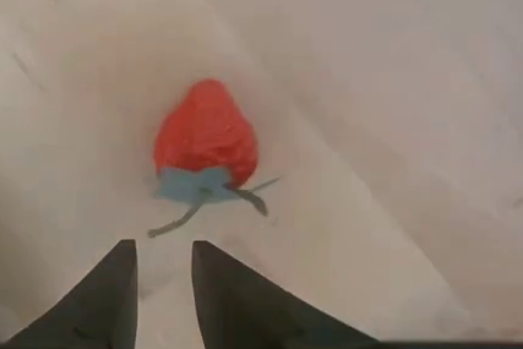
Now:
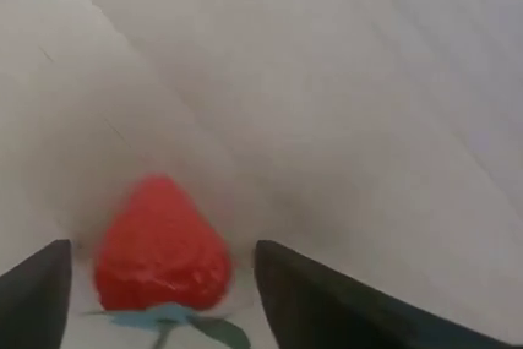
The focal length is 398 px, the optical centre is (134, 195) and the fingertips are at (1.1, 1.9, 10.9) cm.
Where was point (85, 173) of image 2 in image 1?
[146, 81]
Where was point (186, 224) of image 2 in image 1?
[225, 113]
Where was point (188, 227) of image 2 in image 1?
[226, 115]
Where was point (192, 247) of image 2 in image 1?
[234, 132]
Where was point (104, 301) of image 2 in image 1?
[160, 166]
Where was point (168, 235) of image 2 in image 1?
[212, 120]
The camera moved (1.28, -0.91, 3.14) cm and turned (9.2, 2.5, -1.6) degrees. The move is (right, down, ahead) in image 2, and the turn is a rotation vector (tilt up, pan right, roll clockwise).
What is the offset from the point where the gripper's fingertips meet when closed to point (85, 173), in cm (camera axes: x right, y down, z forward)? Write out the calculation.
In image 1: (146, 81)
Lens distortion: small
Without the rotation = (146, 81) rotated by (-9.2, -2.5, 1.6) degrees = (131, 148)
Shift in x = 131 - 85 = 46 px
Pixels from centre = 131 - 134 = -3 px
Depth = (focal length × move right - pixels from centre × move ahead) / shift = (398 × 1.28 - (-3) × 3.14) / 46 = (509.44 - (-9.42)) / 46 = 518.86 / 46 = 11.3 cm
Right of the camera = (x - centre x) × depth / focal length = (85 - 134) × 11.3 / 398 = -1.4 cm
Down from the camera = (y - centre y) × depth / focal length = (173 - 195) × 11.3 / 398 = -0.6 cm
Offset = (right, down, depth) - fingertips = (-1.4, -0.6, 11.3) - (1.1, 1.9, 10.9) = (-2.5, -2.5, 0.4) cm
Between the fingers? no
